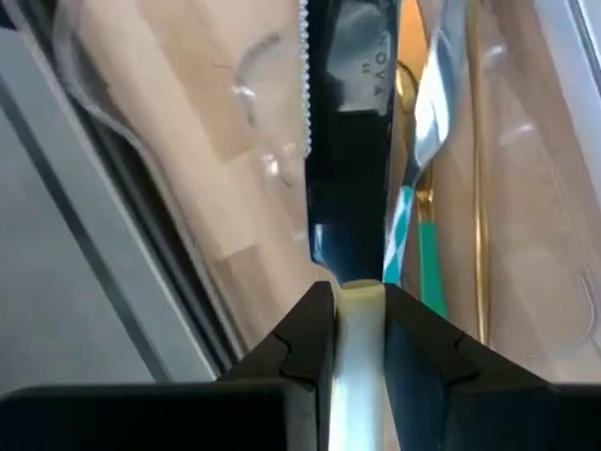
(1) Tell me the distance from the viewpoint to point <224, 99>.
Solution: Around 25.6 cm
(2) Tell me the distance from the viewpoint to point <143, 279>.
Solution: Around 149.1 cm
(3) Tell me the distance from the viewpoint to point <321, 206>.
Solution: Around 9.9 cm
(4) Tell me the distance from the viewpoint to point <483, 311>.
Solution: Around 22.2 cm
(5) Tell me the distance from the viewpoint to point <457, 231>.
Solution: Around 21.7 cm
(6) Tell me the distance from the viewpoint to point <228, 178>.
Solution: Around 26.8 cm
